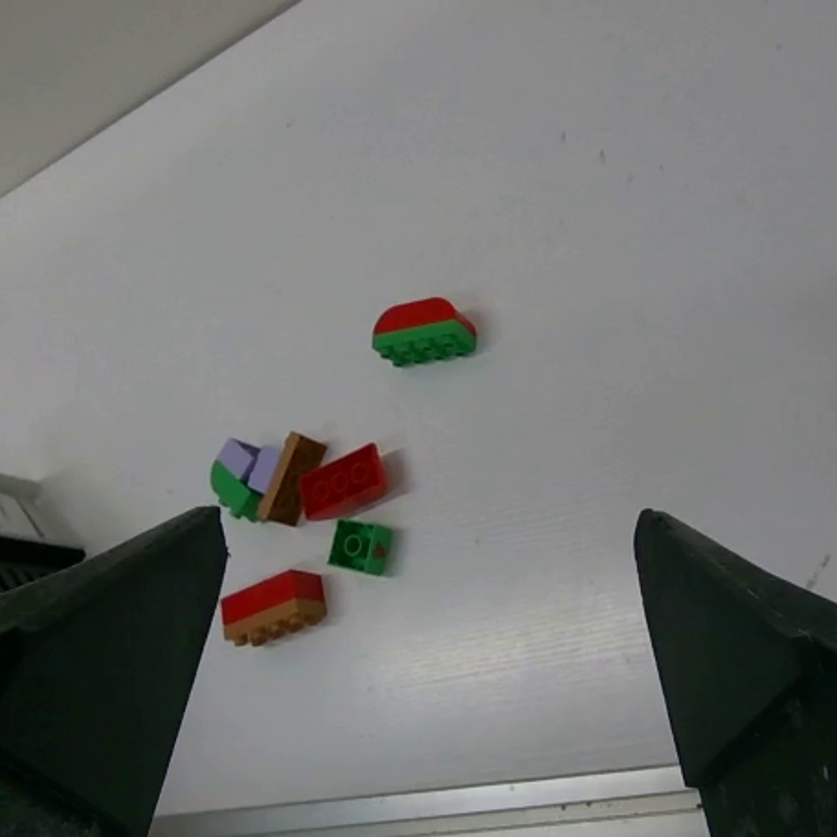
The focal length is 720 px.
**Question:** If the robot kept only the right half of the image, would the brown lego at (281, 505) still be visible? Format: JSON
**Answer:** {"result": "no"}

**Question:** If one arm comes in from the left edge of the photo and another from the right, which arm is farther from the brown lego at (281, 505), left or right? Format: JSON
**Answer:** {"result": "right"}

